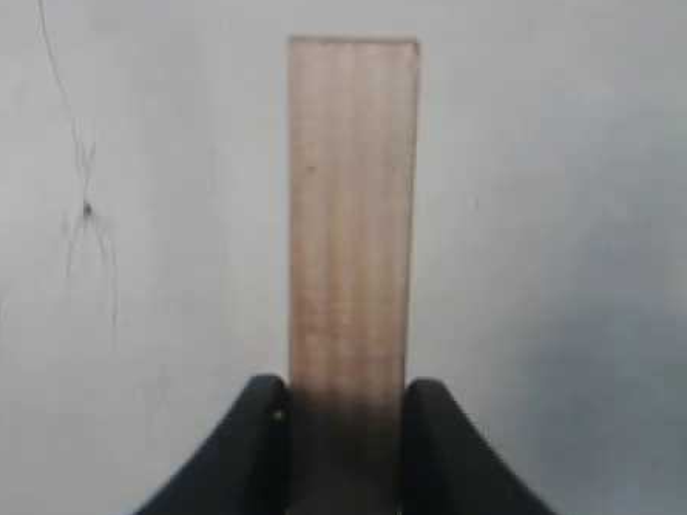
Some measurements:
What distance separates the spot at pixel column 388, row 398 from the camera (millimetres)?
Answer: Roughly 105 mm from the viewpoint.
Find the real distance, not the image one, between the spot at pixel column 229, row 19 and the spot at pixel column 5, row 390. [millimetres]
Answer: About 119 mm apart.
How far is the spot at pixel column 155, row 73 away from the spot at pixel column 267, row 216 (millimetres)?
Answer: It's about 50 mm.
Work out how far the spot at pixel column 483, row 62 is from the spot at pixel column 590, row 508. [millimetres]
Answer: 128 mm or so.
